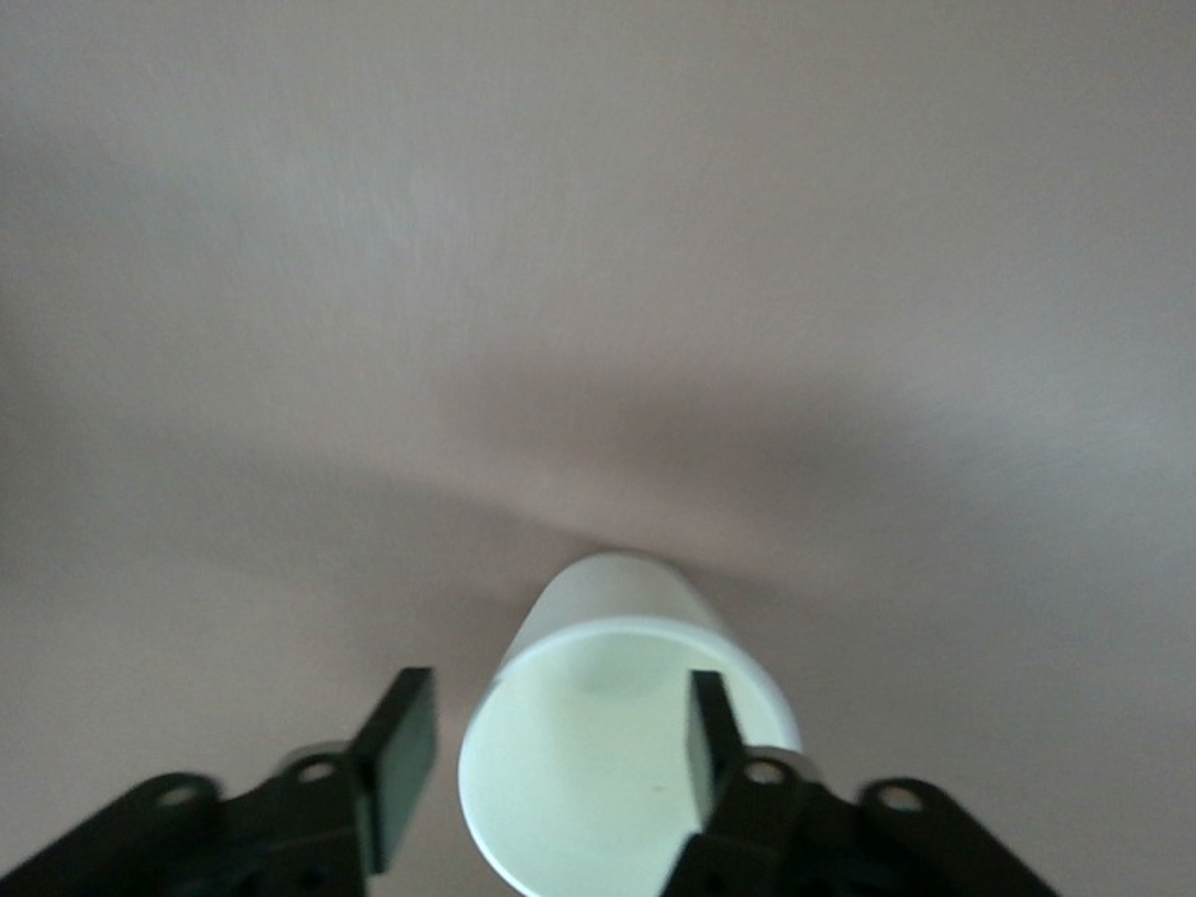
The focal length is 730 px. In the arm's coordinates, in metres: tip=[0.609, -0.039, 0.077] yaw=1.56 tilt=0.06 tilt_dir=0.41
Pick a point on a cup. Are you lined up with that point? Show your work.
Cup: pixel (580, 808)
Where the gripper would land: (567, 607)
Gap right in the picture: about 0.004 m
Gap up in the picture: about -0.034 m
Picture right, in the arm's axes = (cos(yaw), sin(yaw)) = (cos(1.56), sin(1.56)) = (0.011, 1.000)
Picture up, in the arm's axes = (-sin(yaw), cos(yaw)) = (-1.000, 0.011)
Move = gap right * picture right + gap up * picture up = 0.004 * (0.011, 1.000) + (-0.034) * (-1.000, 0.011) = (0.034, 0.004) m
Target = tip + move = (0.609, -0.039) + (0.034, 0.004) = (0.643, -0.035) m
Distance to move = sqrt(0.034^2 + 0.004^2) = 0.034 m
Lined up (within 0.02 m)? 0.034 >= 0.02, so no
